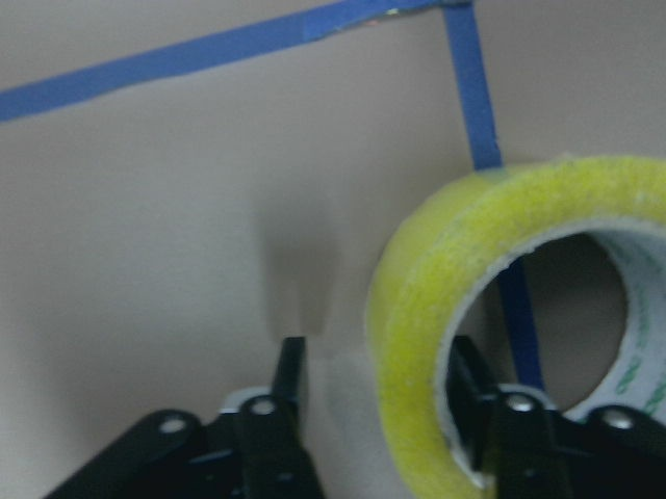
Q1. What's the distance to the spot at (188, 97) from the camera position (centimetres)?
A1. Roughly 15.8 centimetres.

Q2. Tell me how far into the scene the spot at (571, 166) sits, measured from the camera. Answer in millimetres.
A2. Roughly 117 millimetres.

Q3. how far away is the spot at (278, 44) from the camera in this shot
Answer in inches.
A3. Roughly 6.2 inches.

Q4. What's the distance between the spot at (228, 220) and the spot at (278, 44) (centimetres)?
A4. Roughly 6.0 centimetres.

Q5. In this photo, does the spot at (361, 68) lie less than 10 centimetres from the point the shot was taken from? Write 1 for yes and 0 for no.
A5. 0

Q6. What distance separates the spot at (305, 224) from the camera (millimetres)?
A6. Roughly 166 millimetres.

